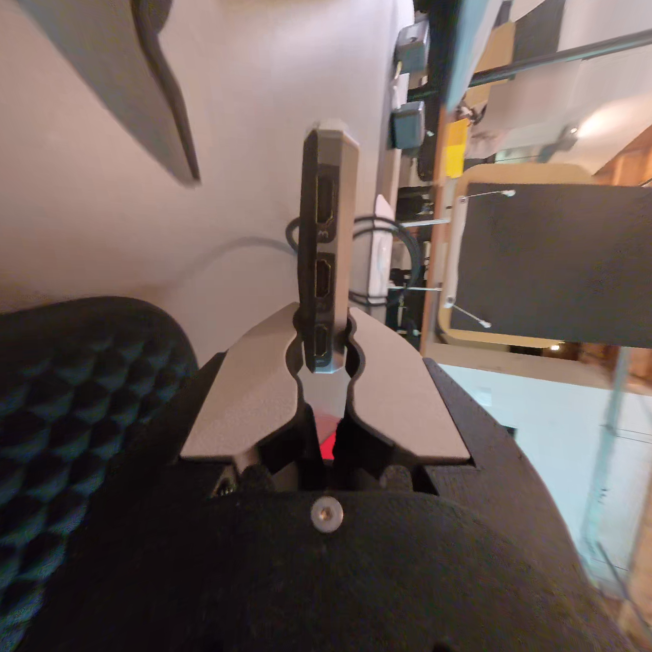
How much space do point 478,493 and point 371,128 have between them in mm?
570

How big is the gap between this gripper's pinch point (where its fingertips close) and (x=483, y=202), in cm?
53.5

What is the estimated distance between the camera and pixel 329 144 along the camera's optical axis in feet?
0.274

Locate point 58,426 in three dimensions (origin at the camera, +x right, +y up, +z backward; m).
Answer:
(-0.116, -0.043, -0.119)

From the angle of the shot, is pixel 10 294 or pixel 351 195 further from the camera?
pixel 10 294

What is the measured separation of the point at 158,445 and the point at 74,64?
0.084 metres

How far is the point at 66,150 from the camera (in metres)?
0.125

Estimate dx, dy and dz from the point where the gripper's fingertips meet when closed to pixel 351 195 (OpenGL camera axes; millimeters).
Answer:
(9, 36, 53)

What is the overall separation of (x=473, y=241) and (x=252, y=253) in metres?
0.465

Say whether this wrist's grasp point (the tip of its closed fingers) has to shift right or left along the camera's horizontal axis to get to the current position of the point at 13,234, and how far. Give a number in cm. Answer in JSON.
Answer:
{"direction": "left", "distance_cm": 12.9}

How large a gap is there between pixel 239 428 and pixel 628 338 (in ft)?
2.400

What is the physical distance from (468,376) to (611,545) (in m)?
2.828

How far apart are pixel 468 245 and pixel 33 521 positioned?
0.626m

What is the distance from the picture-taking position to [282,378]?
0.085 m

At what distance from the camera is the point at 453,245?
536 millimetres

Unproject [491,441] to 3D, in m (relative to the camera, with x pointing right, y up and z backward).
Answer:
(0.041, -0.028, -0.067)

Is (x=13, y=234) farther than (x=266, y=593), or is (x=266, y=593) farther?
(x=13, y=234)

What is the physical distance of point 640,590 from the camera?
328.6 centimetres

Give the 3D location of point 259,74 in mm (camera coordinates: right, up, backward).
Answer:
(-55, 208, -226)

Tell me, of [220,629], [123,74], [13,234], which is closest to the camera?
[220,629]

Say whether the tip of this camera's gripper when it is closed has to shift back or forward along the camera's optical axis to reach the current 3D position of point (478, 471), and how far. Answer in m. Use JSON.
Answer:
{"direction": "back", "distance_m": 0.084}

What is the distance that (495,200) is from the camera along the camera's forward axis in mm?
520

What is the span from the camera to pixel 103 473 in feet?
0.448

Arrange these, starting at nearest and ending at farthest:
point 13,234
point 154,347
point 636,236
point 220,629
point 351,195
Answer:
point 220,629 < point 351,195 < point 13,234 < point 154,347 < point 636,236

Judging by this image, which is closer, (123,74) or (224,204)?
(123,74)

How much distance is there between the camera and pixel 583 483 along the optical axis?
3.897 metres

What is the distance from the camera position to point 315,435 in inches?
14.92
